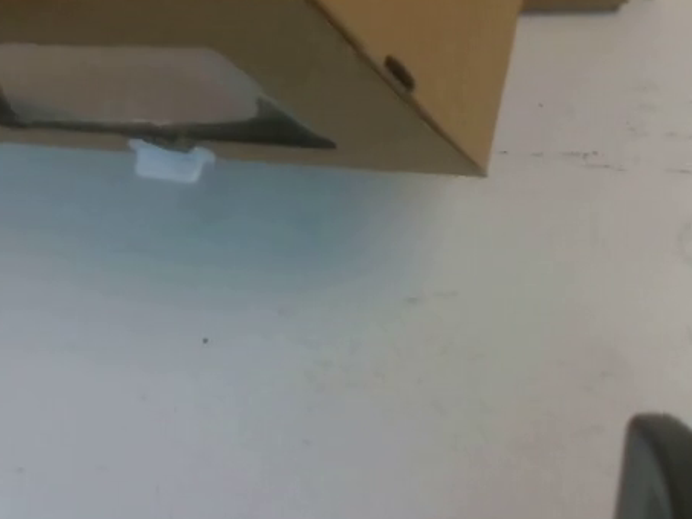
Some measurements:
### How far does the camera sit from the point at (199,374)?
The depth is 15.9 in.

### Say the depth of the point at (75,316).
The point at (75,316) sits about 17.8 in away.

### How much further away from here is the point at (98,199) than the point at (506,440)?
My estimate is 5.9 in.

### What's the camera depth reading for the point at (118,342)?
Roughly 17.0 in from the viewpoint.

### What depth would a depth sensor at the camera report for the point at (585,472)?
The point at (585,472) sits about 12.6 in away.

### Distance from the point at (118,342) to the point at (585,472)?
Somewhere around 8.8 in.

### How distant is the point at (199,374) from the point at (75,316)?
Roughly 3.4 in.

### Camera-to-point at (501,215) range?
14.9 in or so.

